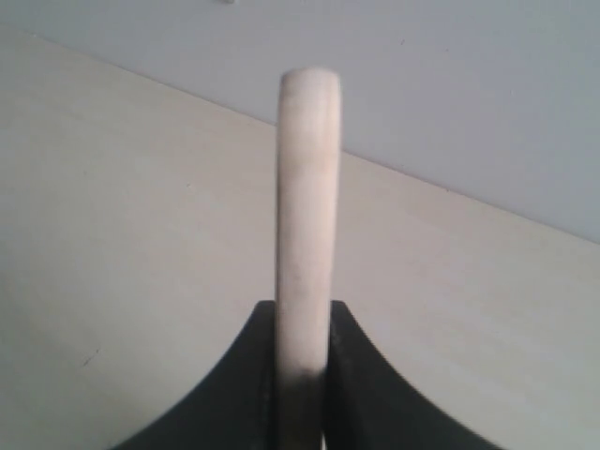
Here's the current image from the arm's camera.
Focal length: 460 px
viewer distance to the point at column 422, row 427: 6.6 cm.
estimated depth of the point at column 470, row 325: 34.2 cm.
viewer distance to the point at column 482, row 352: 32.7 cm.
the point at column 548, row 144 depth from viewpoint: 35.8 cm.
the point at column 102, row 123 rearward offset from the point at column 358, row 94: 8.9 cm.
